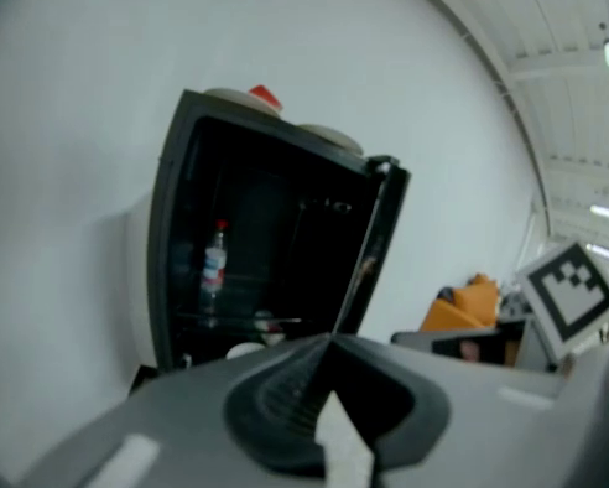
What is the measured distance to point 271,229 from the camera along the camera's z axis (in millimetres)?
619

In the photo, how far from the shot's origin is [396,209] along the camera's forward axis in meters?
0.321

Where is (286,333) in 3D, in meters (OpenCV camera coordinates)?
(-0.064, 0.295, 0.584)

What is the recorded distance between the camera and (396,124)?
0.725m

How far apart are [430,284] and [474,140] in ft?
3.661

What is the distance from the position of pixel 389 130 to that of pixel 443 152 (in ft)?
1.467

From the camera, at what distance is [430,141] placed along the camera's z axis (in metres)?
0.807

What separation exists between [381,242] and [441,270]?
111.7cm

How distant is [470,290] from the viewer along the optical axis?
1109mm

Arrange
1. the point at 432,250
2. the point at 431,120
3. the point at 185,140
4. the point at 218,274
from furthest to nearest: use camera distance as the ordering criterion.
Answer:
the point at 432,250
the point at 431,120
the point at 218,274
the point at 185,140

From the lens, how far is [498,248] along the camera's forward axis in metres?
1.385

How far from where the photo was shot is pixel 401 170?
298 millimetres

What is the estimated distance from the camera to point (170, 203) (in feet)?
0.807

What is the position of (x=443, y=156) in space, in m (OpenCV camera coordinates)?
(0.806, -0.524, 0.859)

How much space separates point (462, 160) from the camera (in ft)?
3.011

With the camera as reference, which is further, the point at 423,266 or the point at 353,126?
the point at 423,266

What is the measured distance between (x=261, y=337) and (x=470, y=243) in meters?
1.609

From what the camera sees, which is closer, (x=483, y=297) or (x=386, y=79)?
(x=386, y=79)

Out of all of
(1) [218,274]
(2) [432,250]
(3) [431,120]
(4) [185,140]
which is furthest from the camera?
(2) [432,250]

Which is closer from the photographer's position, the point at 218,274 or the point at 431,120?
the point at 218,274

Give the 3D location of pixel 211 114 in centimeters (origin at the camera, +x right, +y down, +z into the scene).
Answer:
(-14.1, -18.6, 23.1)

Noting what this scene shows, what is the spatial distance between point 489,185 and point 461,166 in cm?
54.5

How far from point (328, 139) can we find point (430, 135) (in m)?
0.907
